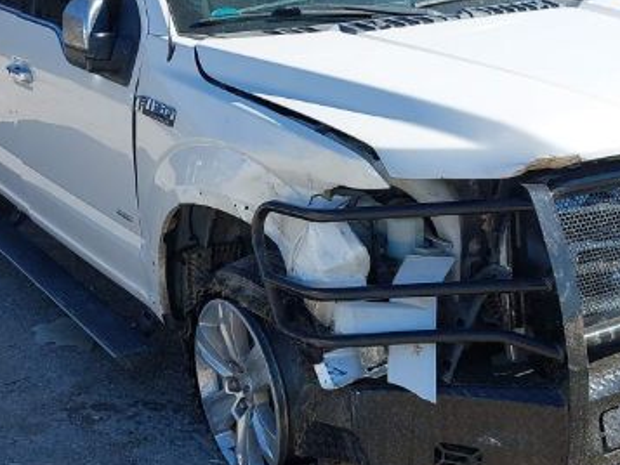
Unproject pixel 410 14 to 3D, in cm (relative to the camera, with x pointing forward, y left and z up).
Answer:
(406, -35, 76)

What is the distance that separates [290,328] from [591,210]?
857mm

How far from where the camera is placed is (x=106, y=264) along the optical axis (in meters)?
4.63

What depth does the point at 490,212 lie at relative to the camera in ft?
9.73

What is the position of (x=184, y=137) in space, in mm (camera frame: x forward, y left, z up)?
(3702, 399, 302)

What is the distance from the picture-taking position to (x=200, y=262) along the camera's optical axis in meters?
4.00

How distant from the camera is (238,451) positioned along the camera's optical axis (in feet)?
12.5

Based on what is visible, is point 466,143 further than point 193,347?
No

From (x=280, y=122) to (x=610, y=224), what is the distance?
94 cm

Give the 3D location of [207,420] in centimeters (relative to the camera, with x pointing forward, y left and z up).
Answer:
(400, 35, -65)

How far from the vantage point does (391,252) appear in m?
3.21

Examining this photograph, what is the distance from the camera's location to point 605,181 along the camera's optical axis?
3.01 m

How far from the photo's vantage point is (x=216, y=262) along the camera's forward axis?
396 centimetres

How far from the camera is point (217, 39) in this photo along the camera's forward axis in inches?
152

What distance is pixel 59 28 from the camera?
476 centimetres

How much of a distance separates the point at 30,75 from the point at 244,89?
177 cm

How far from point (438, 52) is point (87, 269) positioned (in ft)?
10.6

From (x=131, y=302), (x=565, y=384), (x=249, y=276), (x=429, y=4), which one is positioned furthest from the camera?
(x=131, y=302)

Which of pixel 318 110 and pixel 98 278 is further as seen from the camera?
pixel 98 278

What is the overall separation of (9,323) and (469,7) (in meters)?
2.66

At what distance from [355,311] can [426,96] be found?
0.62 m

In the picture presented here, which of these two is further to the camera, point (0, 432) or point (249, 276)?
point (0, 432)

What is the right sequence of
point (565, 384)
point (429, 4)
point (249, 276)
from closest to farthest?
point (565, 384), point (249, 276), point (429, 4)
